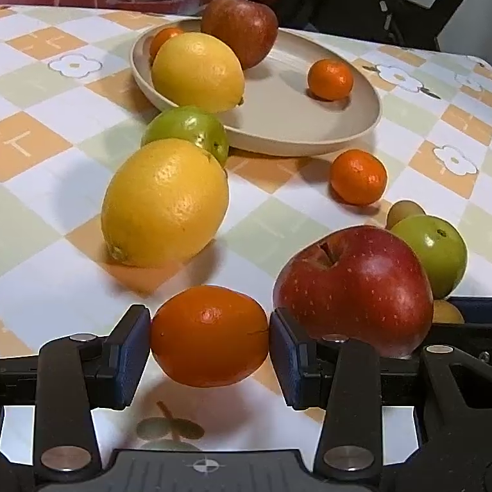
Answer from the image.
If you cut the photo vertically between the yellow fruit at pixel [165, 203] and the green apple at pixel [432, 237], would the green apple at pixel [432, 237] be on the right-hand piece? yes
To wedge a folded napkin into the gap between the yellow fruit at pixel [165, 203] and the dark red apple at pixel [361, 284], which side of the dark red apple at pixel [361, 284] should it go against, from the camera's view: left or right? left
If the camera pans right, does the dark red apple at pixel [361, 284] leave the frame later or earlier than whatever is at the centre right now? later
